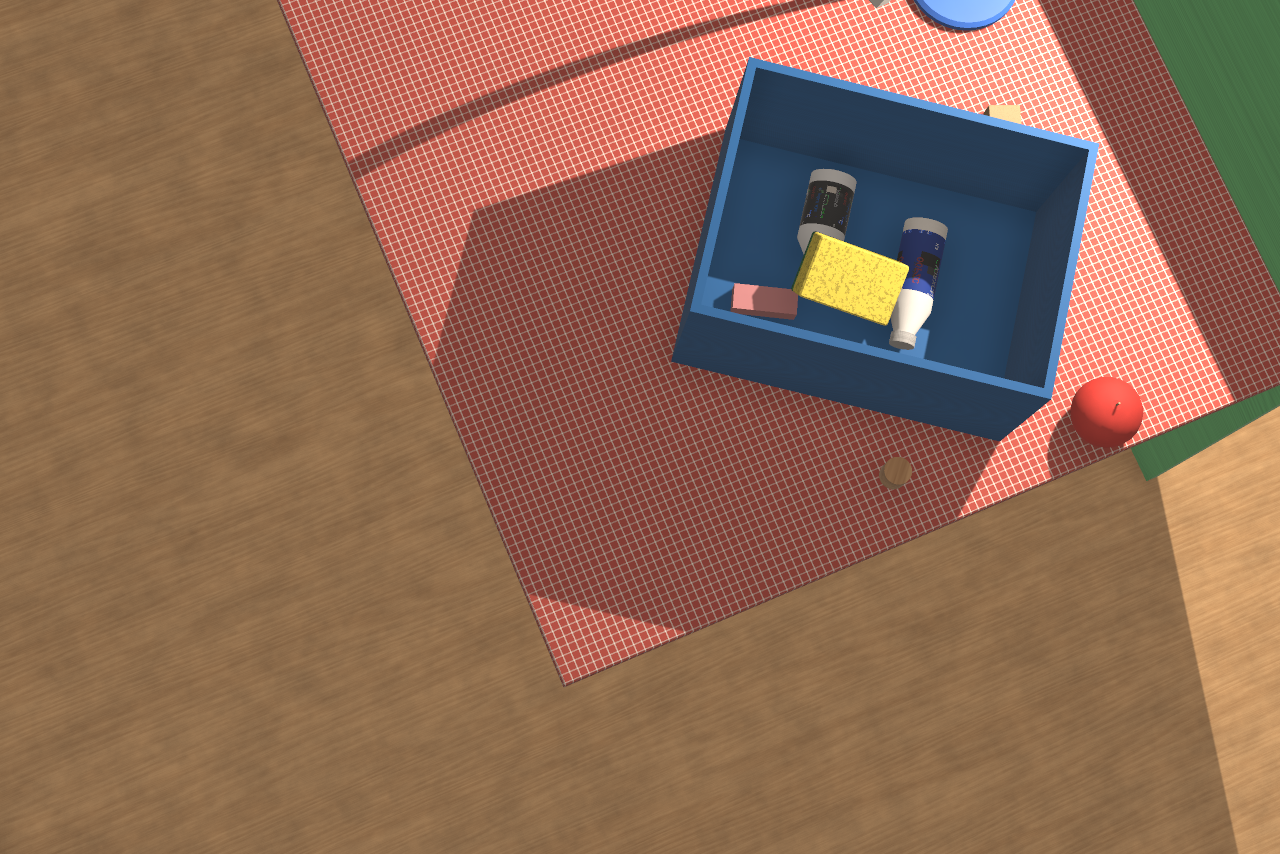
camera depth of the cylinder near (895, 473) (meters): 2.31
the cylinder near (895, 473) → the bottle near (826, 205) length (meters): 0.32
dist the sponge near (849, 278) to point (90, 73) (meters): 1.47
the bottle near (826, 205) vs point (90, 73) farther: point (90, 73)
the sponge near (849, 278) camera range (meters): 2.31
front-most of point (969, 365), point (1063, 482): point (969, 365)
